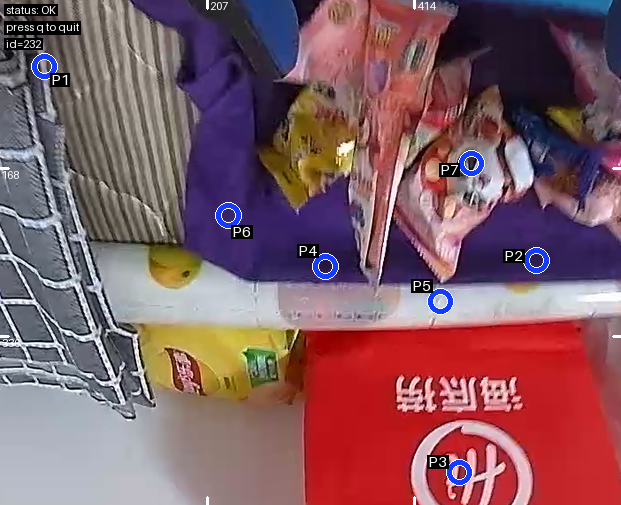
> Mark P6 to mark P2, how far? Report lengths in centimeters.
Between mark P6 and mark P2, the distance is 21.3cm.
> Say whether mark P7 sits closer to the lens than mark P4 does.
yes
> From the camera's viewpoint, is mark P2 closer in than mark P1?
no
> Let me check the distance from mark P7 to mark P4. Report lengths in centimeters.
A string stretched from mark P7 to mark P4 would measure 12.9cm.
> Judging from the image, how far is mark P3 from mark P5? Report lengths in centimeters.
Straight-line distance, mark P3 to mark P5: 12.0cm.
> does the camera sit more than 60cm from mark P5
no
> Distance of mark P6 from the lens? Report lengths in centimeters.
The camera's distance to mark P6 comes out to 33.7cm.
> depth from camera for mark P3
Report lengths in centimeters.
Along the camera's viewing axis, mark P3 is 33.8cm out.
